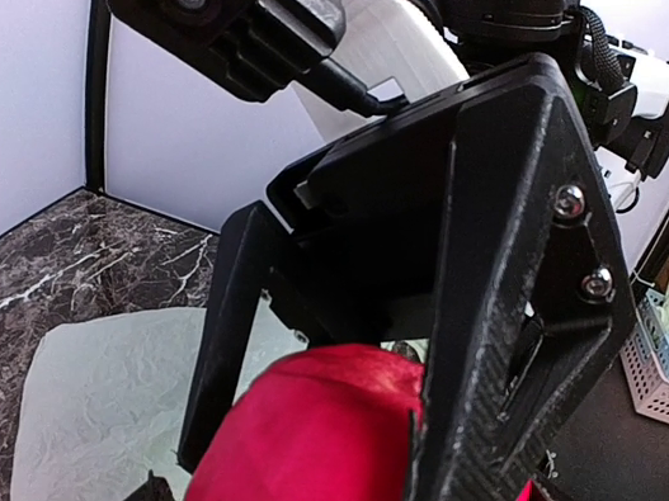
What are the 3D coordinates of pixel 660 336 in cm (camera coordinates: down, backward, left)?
(12.7, -53.3, -50.5)

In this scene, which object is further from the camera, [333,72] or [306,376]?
[333,72]

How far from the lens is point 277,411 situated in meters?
0.072

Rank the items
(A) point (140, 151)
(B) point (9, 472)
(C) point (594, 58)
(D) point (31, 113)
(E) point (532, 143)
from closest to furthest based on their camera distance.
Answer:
(E) point (532, 143)
(C) point (594, 58)
(B) point (9, 472)
(D) point (31, 113)
(A) point (140, 151)

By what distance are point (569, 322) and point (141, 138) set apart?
2.650ft

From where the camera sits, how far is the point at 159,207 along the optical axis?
80.3 centimetres

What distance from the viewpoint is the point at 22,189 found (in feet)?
2.004

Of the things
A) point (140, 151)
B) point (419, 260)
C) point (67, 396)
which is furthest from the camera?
point (140, 151)

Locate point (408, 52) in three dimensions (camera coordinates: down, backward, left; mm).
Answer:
(-50, -101, -18)

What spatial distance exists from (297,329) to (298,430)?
0.237ft

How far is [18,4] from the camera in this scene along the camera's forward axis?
458mm

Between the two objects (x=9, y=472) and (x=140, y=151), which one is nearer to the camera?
(x=9, y=472)

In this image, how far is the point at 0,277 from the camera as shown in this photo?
488mm

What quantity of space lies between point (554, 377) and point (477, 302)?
0.033m

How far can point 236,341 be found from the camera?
11.1cm

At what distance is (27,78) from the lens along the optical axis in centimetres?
54.0

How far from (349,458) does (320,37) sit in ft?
0.264

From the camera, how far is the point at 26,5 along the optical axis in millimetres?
473

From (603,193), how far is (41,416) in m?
0.344

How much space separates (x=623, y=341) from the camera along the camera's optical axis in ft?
0.273

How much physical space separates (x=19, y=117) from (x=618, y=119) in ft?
2.515

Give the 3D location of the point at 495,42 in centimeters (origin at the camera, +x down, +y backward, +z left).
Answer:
(-7.6, -13.9, -5.8)
